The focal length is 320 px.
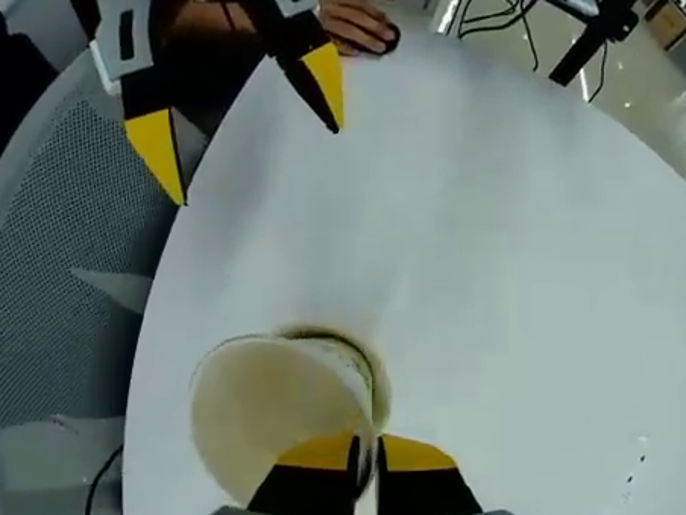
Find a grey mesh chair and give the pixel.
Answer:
(44,286)

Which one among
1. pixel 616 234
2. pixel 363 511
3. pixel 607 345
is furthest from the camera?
pixel 616 234

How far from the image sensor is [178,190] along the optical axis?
0.443ft

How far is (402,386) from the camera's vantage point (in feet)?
0.79

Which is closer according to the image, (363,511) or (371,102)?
(363,511)

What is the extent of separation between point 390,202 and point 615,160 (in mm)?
343

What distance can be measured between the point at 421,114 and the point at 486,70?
134 mm

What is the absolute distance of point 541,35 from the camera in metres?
1.35

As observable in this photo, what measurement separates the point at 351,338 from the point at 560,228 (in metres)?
0.24

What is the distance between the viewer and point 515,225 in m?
0.27

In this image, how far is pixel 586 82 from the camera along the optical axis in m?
1.31

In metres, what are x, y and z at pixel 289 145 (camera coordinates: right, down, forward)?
(-0.052, -0.107, 0.287)

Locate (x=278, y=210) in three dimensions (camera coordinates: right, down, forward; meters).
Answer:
(-0.057, -0.041, 0.272)

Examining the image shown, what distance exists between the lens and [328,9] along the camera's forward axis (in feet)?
0.90

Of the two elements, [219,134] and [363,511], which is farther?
[219,134]

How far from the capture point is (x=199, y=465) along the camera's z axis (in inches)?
8.72

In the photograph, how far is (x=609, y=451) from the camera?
22.0 cm

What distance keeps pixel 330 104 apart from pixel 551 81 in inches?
15.14
